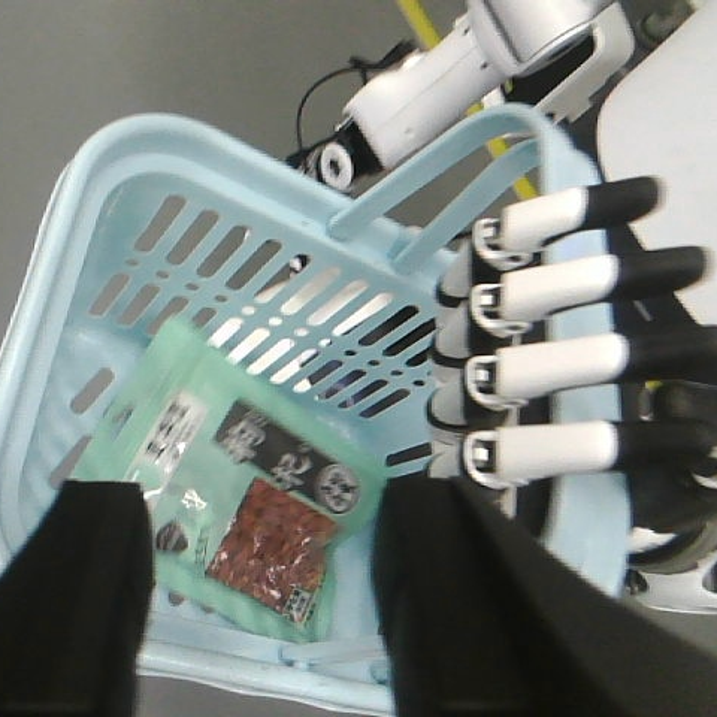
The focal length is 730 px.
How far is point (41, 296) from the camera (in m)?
0.283
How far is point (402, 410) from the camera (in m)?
0.515
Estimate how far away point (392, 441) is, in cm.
52.5
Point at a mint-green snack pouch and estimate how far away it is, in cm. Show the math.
Pixel: (254, 486)
Endpoints: (110, 408), (331, 566)
Apparent size = sqrt((331 - 110)^2 + (566 - 408)^2) = 272 px
True size ≈ 17.0 cm
Depth = focal length * true size / apparent size = 730 * 17.0 / 272 = 45.6 cm
